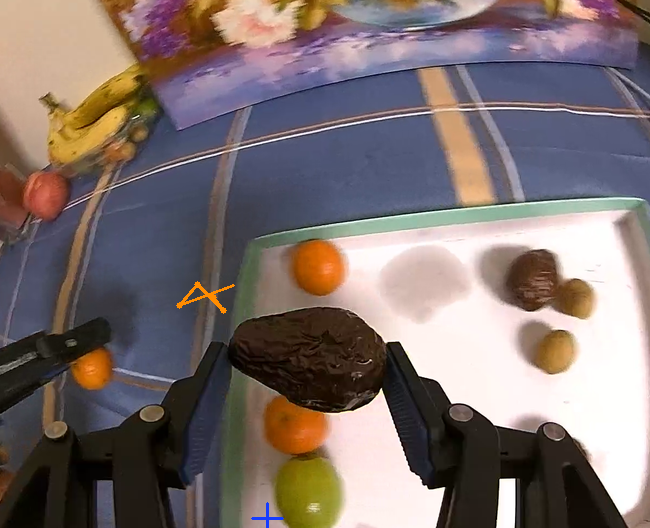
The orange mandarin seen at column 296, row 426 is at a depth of 17 cm.
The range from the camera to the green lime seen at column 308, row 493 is 15 cm.
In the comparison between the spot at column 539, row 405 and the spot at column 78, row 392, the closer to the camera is the spot at column 539, row 405.
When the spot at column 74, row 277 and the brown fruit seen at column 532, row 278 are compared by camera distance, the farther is the spot at column 74, row 277.
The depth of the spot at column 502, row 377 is 17 cm.
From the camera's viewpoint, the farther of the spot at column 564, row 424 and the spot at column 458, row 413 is the spot at column 564, row 424.
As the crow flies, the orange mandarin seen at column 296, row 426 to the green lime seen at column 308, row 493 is 4 cm.
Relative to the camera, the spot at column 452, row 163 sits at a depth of 23 cm.
